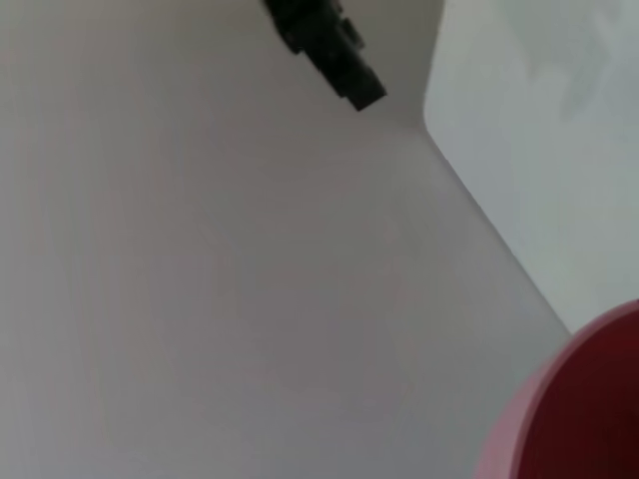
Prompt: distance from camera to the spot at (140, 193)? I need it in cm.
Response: Measured from the camera, the spot at (140, 193) is 62.1 cm away.

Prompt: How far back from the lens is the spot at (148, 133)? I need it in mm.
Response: From the lens, the spot at (148, 133) is about 661 mm away.

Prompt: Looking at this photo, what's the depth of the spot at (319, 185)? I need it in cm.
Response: The z-distance from the camera to the spot at (319, 185) is 62.6 cm.

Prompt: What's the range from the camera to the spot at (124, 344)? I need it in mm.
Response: Seen from the camera, the spot at (124, 344) lies at a depth of 540 mm.

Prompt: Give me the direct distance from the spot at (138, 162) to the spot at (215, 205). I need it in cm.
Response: The spot at (215, 205) lies at a distance from the spot at (138, 162) of about 10.1 cm.

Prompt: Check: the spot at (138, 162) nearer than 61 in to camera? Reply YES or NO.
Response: YES

